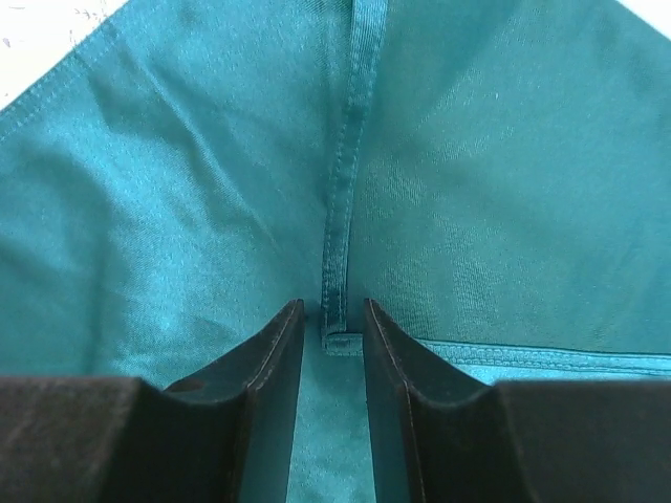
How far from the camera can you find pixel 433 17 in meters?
0.13

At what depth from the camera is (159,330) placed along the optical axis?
0.515ft

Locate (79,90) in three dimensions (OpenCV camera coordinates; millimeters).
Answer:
(-85, -55, 135)

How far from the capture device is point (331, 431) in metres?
0.17

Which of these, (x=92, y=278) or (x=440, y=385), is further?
(x=92, y=278)

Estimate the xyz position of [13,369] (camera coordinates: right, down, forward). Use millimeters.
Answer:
(-129, 45, 163)

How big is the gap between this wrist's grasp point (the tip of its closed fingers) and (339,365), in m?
0.03

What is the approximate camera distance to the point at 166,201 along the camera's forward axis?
0.471 feet

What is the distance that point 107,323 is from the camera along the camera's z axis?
157mm

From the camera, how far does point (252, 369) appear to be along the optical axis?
0.09 meters

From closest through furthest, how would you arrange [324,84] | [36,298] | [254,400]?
[254,400], [324,84], [36,298]

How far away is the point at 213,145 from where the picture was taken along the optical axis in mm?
138

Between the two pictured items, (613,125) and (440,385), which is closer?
(440,385)

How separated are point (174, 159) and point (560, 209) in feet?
0.44

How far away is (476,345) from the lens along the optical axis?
15.5 centimetres

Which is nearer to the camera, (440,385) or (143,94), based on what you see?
(440,385)

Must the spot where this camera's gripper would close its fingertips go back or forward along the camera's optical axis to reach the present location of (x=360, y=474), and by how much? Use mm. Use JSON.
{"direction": "forward", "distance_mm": 23}

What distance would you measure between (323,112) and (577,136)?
8.4 centimetres

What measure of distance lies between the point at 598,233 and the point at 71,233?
0.614ft

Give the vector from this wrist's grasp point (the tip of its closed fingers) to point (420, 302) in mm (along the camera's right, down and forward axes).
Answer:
(32, -2, 1)

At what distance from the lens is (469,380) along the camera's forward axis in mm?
78

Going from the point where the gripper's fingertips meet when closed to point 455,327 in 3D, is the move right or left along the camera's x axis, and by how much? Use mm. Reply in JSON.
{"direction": "right", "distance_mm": 46}

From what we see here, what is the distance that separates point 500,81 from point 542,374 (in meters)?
0.11

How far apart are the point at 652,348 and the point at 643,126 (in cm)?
8.1

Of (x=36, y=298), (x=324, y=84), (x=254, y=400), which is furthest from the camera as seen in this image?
(x=36, y=298)

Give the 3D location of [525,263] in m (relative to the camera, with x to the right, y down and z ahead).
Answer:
(0.067, 0.003, 0.145)

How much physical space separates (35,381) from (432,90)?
13.0 cm
